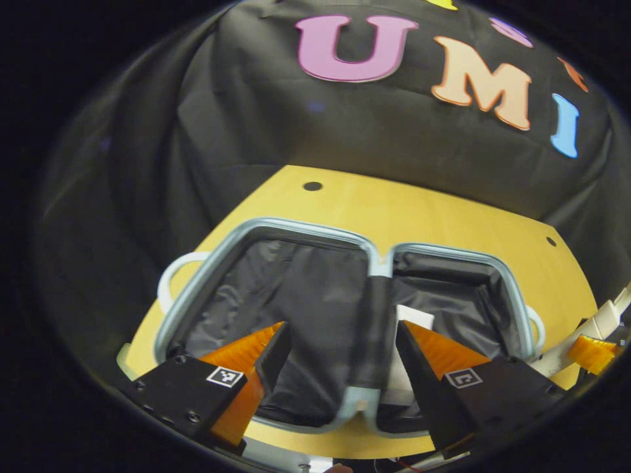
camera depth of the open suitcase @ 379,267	10.2 in
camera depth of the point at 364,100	16.9 in
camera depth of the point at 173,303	8.1 in
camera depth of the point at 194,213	29.4 in
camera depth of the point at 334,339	8.2 in
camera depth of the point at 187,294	8.6 in
